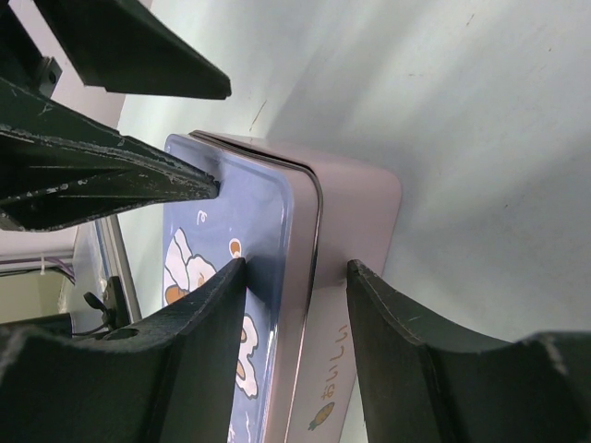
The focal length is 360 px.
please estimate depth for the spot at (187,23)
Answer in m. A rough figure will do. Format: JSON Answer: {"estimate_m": 0.32}
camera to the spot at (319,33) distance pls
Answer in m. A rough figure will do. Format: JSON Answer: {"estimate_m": 0.20}
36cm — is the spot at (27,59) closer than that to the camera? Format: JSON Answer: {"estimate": true}
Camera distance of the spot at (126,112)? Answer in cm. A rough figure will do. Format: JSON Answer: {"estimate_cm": 47}
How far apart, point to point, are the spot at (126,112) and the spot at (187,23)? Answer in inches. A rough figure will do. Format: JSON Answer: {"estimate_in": 8}
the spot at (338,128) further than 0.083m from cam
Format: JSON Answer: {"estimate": true}
